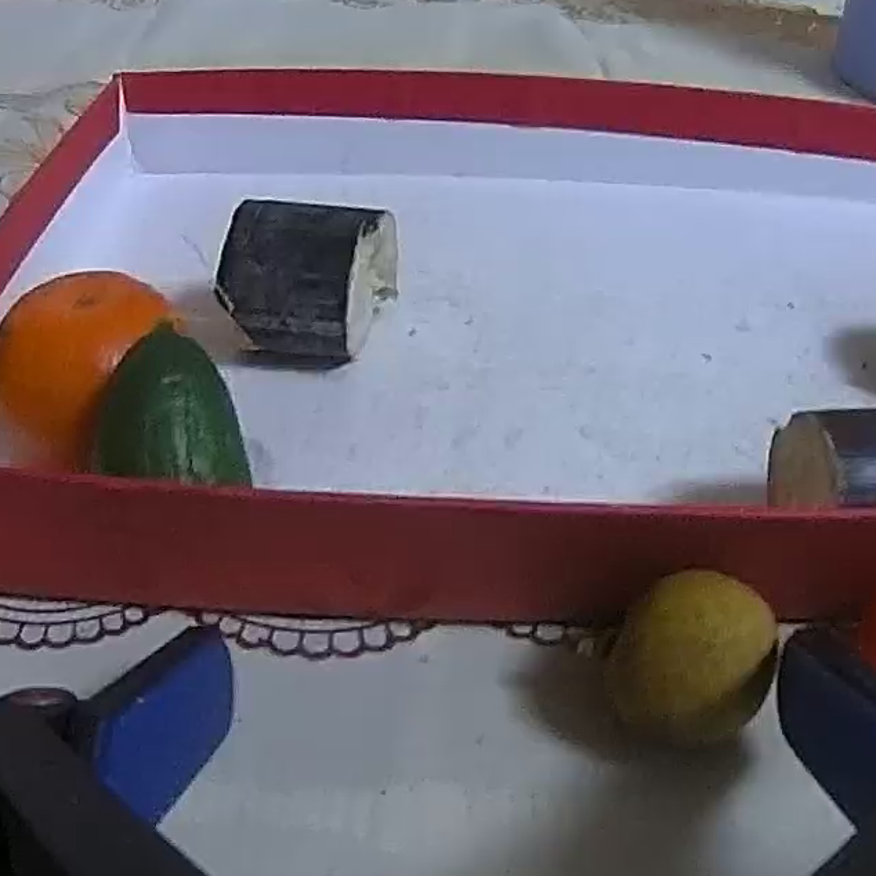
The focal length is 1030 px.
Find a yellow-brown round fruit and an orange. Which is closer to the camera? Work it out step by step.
Yellow-brown round fruit: at (690, 663), depth ≈ 14.8 cm
Orange: at (53, 351), depth ≈ 18.2 cm
Depths: 14.8 < 18.2
Closer: yellow-brown round fruit
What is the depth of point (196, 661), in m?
0.124
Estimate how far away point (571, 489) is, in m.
0.209
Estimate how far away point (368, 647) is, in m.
0.172
